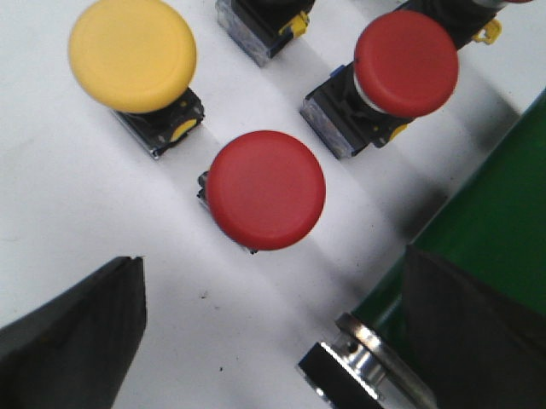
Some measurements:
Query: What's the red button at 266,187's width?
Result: about 37 mm
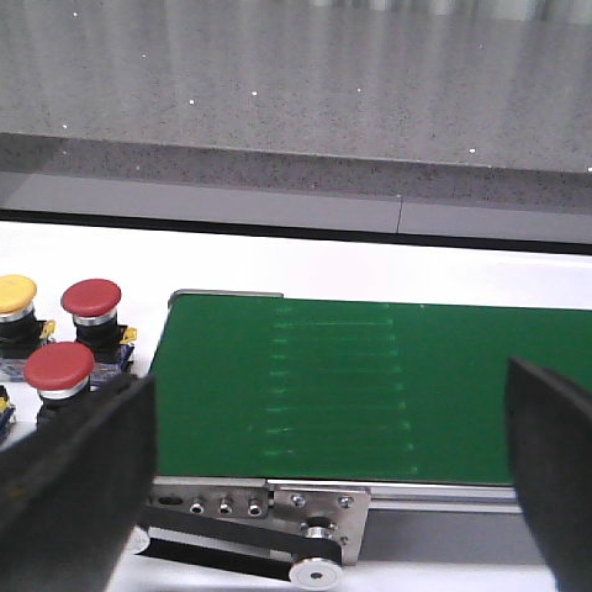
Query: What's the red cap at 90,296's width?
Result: about 38 mm
